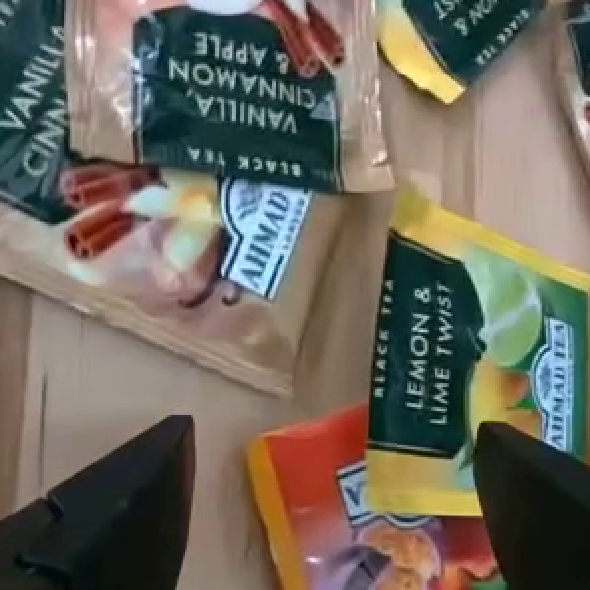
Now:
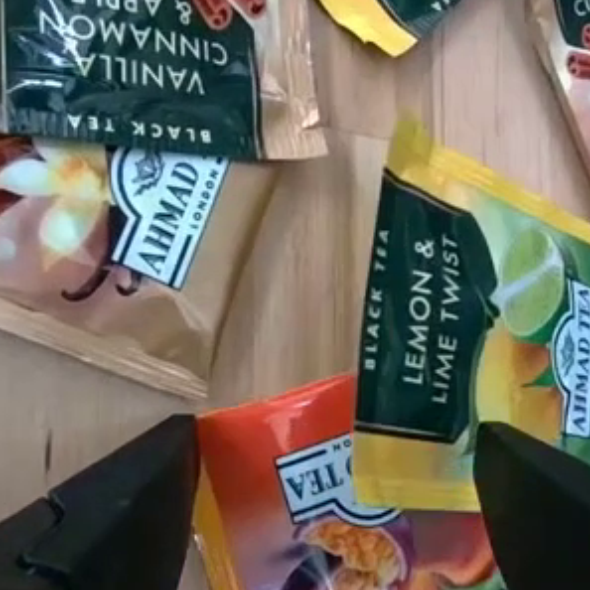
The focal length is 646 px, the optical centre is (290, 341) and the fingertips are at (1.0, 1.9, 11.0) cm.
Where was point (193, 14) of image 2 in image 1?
[289, 65]
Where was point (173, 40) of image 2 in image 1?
[274, 87]
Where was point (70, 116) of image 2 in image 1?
[190, 150]
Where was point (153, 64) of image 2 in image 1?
[257, 107]
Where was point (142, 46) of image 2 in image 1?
[249, 91]
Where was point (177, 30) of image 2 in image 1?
[277, 78]
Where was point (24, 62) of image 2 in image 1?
[156, 103]
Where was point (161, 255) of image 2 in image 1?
[259, 271]
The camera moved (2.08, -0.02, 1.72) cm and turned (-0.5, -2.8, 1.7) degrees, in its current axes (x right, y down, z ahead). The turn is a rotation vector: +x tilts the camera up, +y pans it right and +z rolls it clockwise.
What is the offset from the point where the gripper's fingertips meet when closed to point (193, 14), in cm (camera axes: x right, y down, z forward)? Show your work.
In image 1: (289, 65)
Lens distortion: small
Corrected for the turn = (289, 65) rotated by (0.5, 2.8, -1.7) degrees = (312, 58)
Parallax in x = 312 - 193 = 119 px
Pixels from centre = 312 - 290 = 22 px
Depth = (focal length * move right - pixels from centre * move ahead) / parallax = (646 * 2.08 - 22 * 1.72) / 119 = (1343.68 - 37.84) / 119 = 1305.84 / 119 = 11.0 cm
Right of the camera = (x - centre x) * depth / focal length = (193 - 290) * 11.0 / 646 = -1.7 cm
Down from the camera = (y - centre y) * depth / focal length = (14 - 341) * 11.0 / 646 = -5.6 cm
Offset = (right, down, depth) - fingertips = (-1.7, -5.6, 11.0) - (1.0, 1.9, 11.0) = (-2.7, -7.5, 0.0) cm
Between the fingers? no
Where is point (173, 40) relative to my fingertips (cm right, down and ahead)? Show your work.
In image 1: (274, 87)
Lens distortion: small
Corrected for the turn = (274, 87) rotated by (0.5, 2.8, -1.7) degrees = (298, 81)
Parallax in x = 298 - 173 = 125 px
Pixels from centre = 298 - 290 = 8 px
Depth = (focal length * move right - pixels from centre * move ahead) / parallax = (646 * 2.08 - 8 * 1.72) / 125 = (1343.68 - 13.76) / 125 = 1329.92 / 125 = 10.6 cm
Right of the camera = (x - centre x) * depth / focal length = (173 - 290) * 10.6 / 646 = -1.9 cm
Down from the camera = (y - centre y) * depth / focal length = (40 - 341) * 10.6 / 646 = -4.9 cm
Offset = (right, down, depth) - fingertips = (-1.9, -4.9, 10.6) - (1.0, 1.9, 11.0) = (-2.9, -6.8, -0.4) cm
Between the fingers? no
